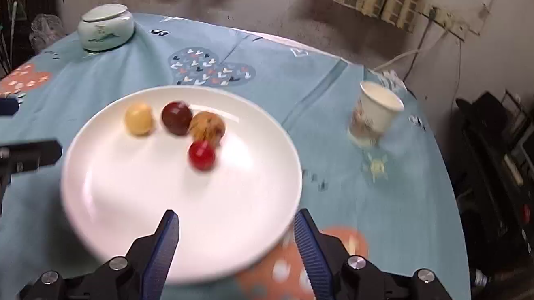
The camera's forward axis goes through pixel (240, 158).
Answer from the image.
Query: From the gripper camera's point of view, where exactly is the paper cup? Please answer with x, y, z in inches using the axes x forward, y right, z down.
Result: 11.9, 7.4, -2.1
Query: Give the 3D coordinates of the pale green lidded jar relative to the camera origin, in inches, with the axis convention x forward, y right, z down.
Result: 16.7, -11.0, -10.4
